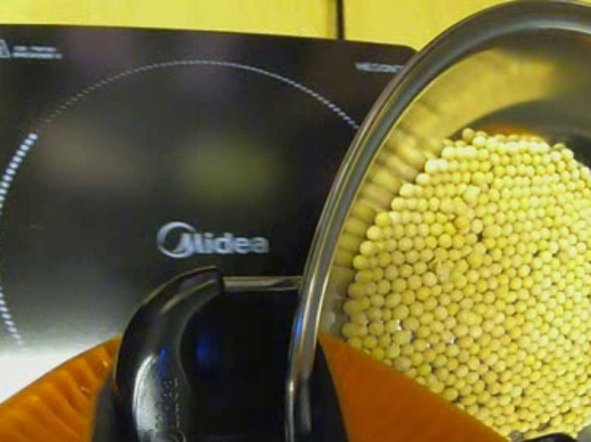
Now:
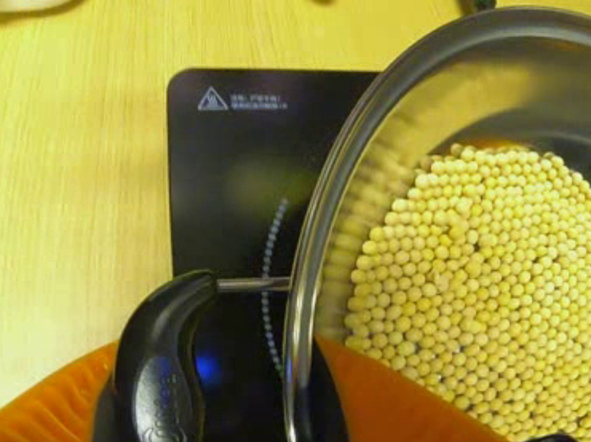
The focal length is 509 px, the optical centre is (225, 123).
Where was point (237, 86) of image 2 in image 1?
[32, 39]
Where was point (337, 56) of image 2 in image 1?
[167, 16]
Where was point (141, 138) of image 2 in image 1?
out of view
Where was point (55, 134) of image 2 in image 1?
out of view
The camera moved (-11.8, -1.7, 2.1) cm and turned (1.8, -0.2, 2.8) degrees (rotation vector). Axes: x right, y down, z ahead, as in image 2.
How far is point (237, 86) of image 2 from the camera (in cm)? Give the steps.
In image 1: (32, 39)
Lens distortion: too large to triangulate
Estimated depth ≈ 24.3 cm
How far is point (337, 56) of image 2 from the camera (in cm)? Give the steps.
In image 1: (167, 16)
Lens distortion: too large to triangulate
Estimated depth ≈ 32.5 cm
